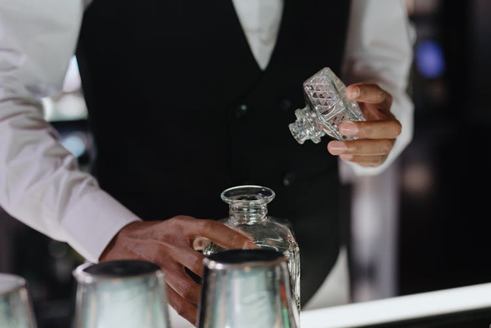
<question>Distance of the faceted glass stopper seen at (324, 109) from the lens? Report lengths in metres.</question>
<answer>1.157</answer>
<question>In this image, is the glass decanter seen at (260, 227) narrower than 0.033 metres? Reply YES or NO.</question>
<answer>NO</answer>
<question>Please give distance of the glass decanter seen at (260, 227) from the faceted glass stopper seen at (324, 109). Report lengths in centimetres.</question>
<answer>16.7</answer>
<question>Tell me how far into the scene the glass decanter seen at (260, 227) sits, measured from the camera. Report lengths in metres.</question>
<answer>1.081</answer>
